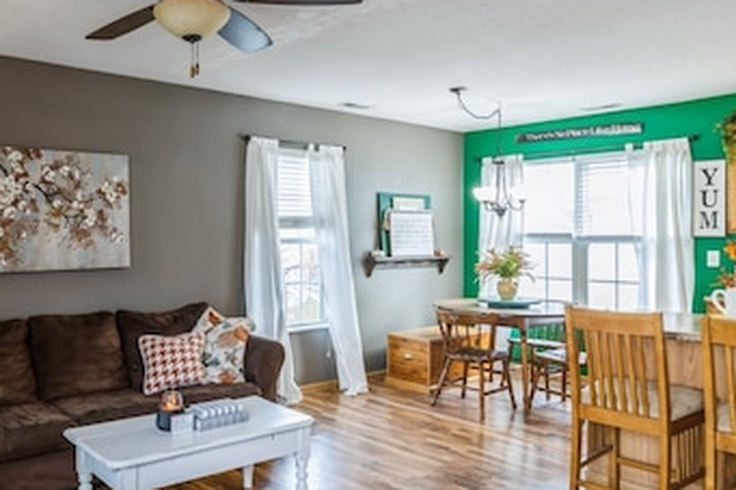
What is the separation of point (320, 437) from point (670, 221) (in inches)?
137

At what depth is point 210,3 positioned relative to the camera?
2.44 m

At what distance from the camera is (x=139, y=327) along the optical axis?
443 cm

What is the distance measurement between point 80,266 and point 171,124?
4.21 ft

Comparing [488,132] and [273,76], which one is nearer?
[273,76]

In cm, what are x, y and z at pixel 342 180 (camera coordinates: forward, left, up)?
(620, 26, 57)

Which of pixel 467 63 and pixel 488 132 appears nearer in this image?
pixel 467 63

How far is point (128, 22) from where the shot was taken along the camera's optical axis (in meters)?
2.87

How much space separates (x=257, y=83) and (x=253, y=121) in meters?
0.53

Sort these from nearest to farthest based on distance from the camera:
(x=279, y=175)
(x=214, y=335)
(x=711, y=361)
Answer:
(x=711, y=361) → (x=214, y=335) → (x=279, y=175)

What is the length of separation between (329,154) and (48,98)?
2.52 meters

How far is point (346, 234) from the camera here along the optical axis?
618cm

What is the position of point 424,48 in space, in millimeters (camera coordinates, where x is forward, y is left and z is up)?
(4266, -313, 1174)

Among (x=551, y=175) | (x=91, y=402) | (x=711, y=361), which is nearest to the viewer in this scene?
(x=711, y=361)

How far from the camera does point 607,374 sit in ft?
10.8

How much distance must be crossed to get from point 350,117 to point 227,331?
2.70 metres

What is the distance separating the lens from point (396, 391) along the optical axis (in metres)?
6.17

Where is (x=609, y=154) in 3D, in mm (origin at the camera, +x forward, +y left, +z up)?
(6672, -2135, 814)

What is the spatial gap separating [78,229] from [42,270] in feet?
1.18

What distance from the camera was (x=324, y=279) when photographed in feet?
20.0

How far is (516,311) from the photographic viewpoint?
5.64 m

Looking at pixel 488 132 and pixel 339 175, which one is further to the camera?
pixel 488 132

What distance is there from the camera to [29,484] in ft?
10.8
